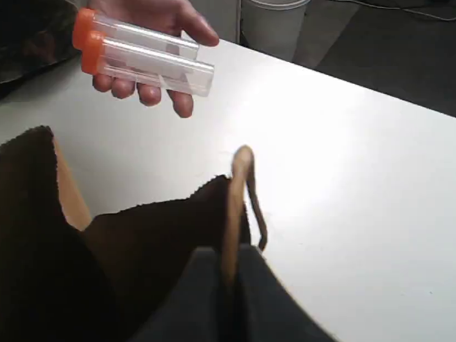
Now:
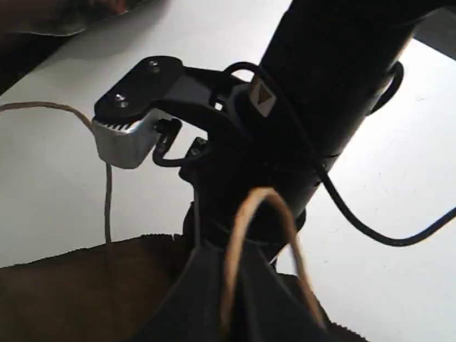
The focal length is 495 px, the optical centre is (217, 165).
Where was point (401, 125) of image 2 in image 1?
[308, 133]
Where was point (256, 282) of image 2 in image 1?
on the gripper
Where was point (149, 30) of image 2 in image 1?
[81, 82]
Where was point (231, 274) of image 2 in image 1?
on the gripper
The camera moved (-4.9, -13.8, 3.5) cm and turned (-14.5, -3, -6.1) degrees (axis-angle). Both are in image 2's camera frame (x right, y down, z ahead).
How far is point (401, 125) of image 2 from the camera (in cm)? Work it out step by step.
Match in image 1: (308, 133)
Lens distortion: small
Without the rotation = (308, 133) rotated by (14.5, 3, 6.1) degrees = (350, 14)
Shift in y = 14 - 125 = -111 px
Pixels from centre = 14 - 165 = -151 px
Depth = (focal length · move down - pixels from centre · move ahead) / shift = (495 · (-13.8) - (-151) · 3.5) / (-111) = (-6831 - (-528.5)) / (-111) = -6302.5 / (-111) = 56.8 cm
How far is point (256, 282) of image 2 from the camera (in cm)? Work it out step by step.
Match in image 1: it moves with the camera, so can't triangulate
Depth by eye ≈ 9.7 cm
